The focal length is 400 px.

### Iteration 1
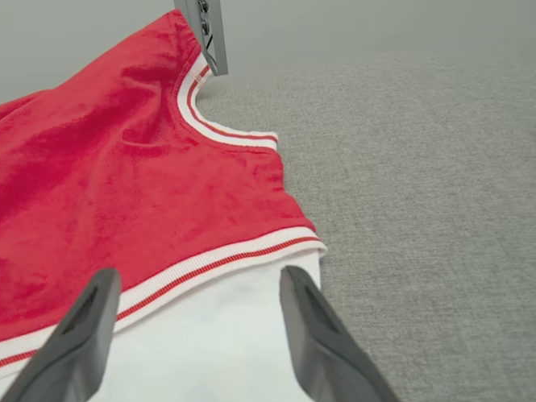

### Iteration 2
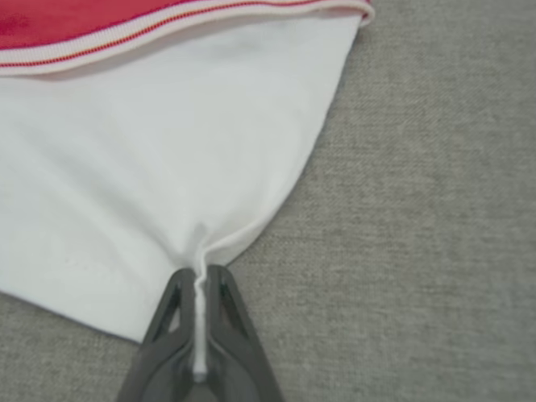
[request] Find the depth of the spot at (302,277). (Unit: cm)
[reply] 9.6 cm
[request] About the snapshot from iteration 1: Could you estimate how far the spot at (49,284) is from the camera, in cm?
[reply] 15.9 cm
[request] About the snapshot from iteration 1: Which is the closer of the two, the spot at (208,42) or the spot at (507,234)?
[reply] the spot at (507,234)
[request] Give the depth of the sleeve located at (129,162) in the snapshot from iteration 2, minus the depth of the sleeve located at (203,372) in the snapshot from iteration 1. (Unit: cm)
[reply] -2.7 cm
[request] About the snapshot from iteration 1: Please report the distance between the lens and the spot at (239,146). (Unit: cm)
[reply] 23.7 cm
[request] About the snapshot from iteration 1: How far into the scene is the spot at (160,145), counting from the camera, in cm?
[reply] 24.5 cm
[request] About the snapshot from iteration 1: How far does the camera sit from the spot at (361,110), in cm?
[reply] 28.8 cm
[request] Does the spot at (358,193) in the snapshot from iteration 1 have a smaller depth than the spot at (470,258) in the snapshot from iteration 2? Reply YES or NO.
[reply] NO
